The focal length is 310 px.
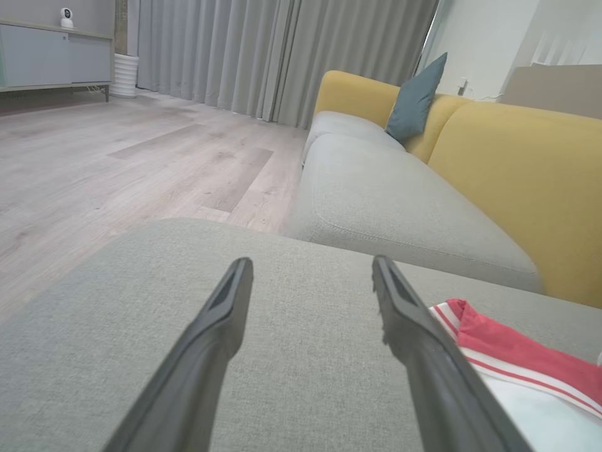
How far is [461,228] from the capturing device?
2.262 feet

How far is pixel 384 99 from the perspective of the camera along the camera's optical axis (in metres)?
2.564

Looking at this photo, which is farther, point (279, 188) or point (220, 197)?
point (279, 188)

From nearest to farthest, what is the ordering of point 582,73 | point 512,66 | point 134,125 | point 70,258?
point 70,258 → point 582,73 → point 512,66 → point 134,125

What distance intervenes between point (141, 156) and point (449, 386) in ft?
6.117

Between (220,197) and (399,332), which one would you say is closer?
(399,332)

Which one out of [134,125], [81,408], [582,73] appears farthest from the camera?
[134,125]

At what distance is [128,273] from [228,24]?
3.691 meters

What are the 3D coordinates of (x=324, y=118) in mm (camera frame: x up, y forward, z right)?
(718, 2092, 160)

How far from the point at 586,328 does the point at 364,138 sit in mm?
1338

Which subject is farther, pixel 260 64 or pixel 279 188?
pixel 260 64

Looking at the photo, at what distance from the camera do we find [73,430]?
0.582 ft

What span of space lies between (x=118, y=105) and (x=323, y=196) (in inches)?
101.18

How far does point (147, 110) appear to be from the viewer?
2653 millimetres

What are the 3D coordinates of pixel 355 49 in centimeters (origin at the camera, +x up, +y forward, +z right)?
(186.8, 329.2, 58.5)

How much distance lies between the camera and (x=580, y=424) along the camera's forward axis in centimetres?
21.1

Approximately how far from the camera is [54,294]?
28.2 centimetres

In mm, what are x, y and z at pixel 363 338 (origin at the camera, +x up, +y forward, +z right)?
(-107, 284, 59)

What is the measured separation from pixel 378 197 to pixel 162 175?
1.148 metres

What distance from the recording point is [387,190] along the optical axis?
783 mm

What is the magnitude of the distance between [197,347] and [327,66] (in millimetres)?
3756

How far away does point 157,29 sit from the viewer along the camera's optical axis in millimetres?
3327

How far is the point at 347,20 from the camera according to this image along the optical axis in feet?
10.464
